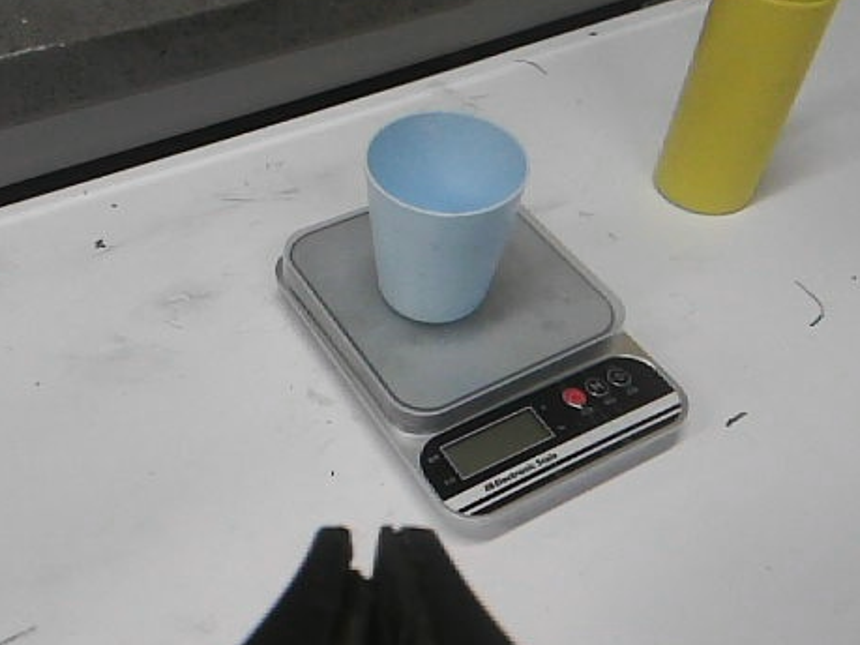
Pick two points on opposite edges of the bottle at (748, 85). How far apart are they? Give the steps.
Actual size ≈ 6.1 cm
Edge pixels: (692, 61), (791, 104)
Size in pixels = √((791 - 692)² + (104 - 61)²) = 108 px
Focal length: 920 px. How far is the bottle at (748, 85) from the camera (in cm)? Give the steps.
Depth = focal length × actual size / size in pixels = 920 × 6.1 / 108 = 52.0 cm
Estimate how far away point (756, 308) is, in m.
0.539
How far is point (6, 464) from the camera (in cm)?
44.9
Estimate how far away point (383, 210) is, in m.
0.414
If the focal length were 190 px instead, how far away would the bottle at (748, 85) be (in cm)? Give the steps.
Depth = focal length × actual size / size in pixels = 190 × 6.1 / 108 = 10.7 cm
